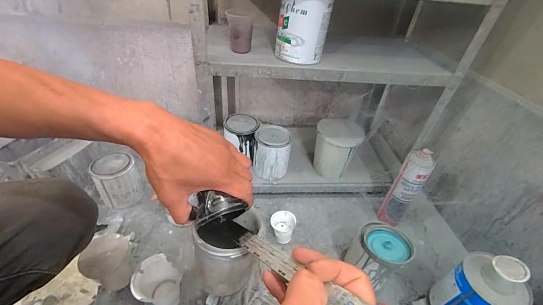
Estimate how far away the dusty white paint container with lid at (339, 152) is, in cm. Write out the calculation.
Endpoints: (338, 118), (338, 178)
Real size ≈ 18.5 cm
Size in pixels = 178 - 118 = 60 px
Focal length ≈ 260 px
Depth = focal length × real size / size in pixels = 260 × 18.5 / 60 = 80.2 cm
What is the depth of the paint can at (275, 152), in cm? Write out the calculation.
Endpoints: (272, 125), (272, 180)
Real size ≈ 16.9 cm
Size in pixels = 180 - 125 = 55 px
Depth = focal length × real size / size in pixels = 260 × 16.9 / 55 = 79.9 cm
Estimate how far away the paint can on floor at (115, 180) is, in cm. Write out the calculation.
Endpoints: (107, 153), (127, 207)
Real size ≈ 16.4 cm
Size in pixels = √((127 - 107)² + (207 - 153)²) = 58 px
Depth = focal length × real size / size in pixels = 260 × 16.4 / 58 = 73.5 cm
